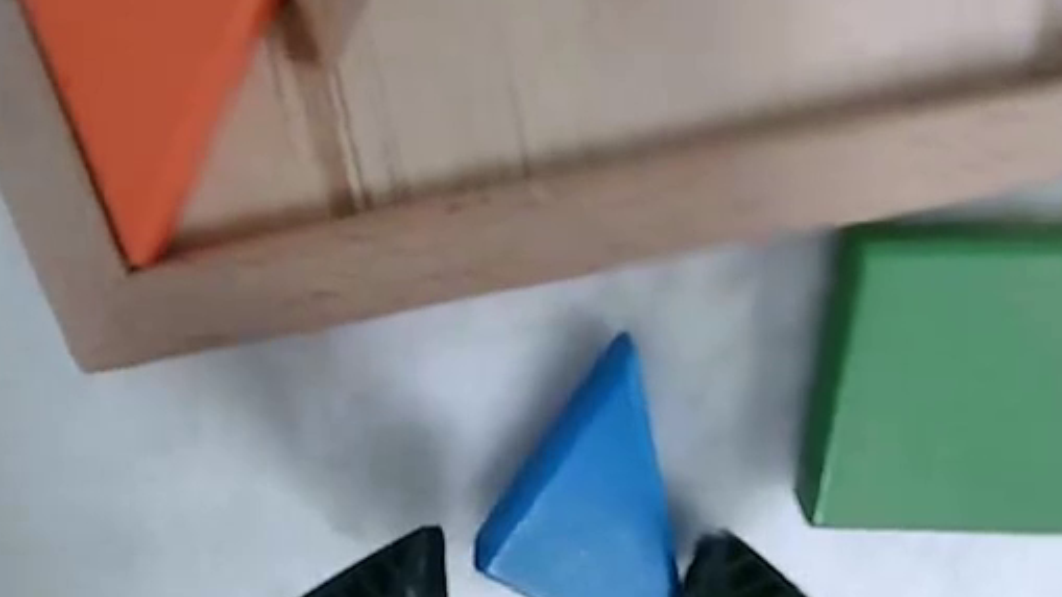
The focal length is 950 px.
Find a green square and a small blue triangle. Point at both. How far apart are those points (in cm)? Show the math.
Green square: at (969, 378), depth ≈ 10.8 cm
Small blue triangle: at (583, 516), depth ≈ 11.7 cm
Difference in the image plane ≈ 4.5 cm
Depth difference = 11.7 - 10.8 = 0.9 cm
Total distance = √(difference in the image plane² + depth difference²) = √(4.5² + 0.9²) = 4.6 cm
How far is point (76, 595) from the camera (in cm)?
13.2
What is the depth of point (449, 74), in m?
0.103
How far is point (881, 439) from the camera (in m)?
0.111
